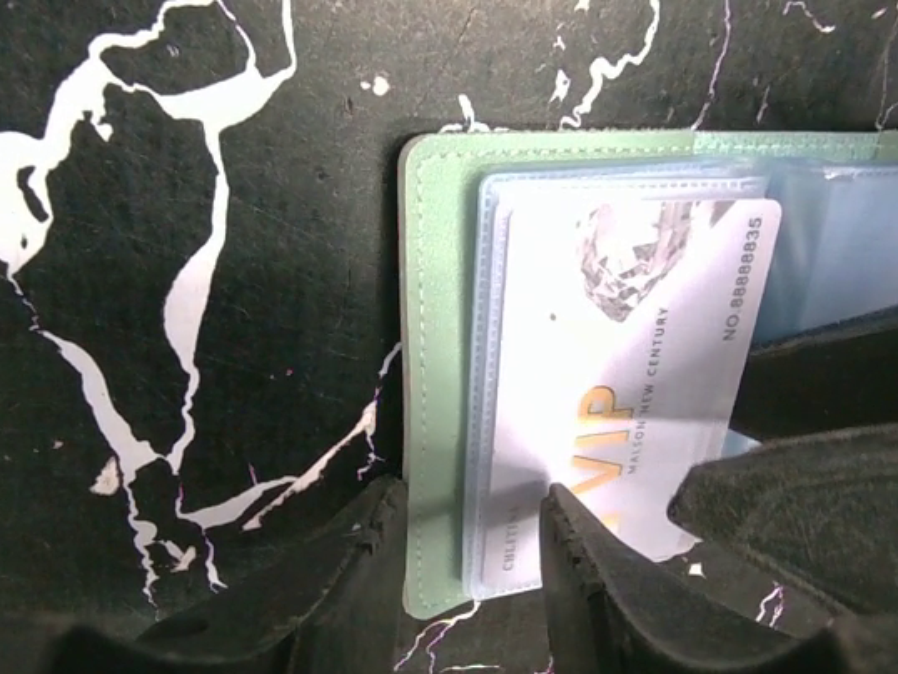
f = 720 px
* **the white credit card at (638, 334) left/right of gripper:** Right
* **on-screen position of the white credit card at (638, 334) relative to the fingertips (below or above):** Above
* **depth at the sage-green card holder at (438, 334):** 133 millimeters
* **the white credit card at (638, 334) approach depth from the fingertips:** 21 millimeters
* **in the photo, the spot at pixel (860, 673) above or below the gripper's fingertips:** Below
